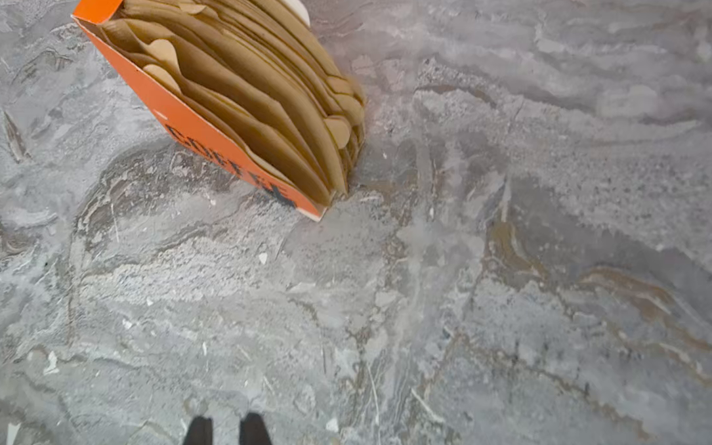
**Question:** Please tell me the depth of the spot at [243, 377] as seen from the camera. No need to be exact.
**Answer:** 9 inches.

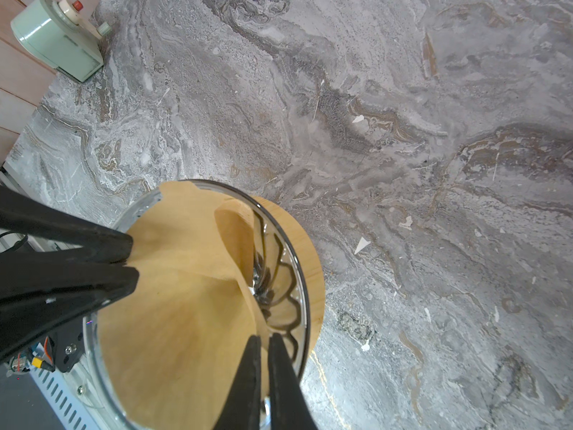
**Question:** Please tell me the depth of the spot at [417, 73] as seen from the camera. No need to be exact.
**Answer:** 11 inches.

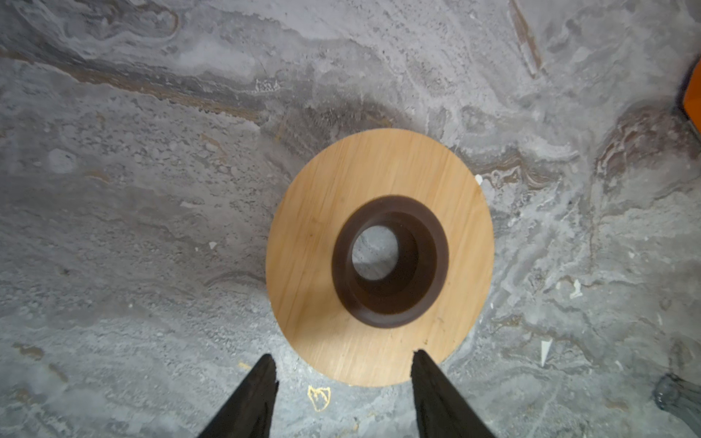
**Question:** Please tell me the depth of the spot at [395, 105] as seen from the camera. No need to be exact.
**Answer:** 6 inches.

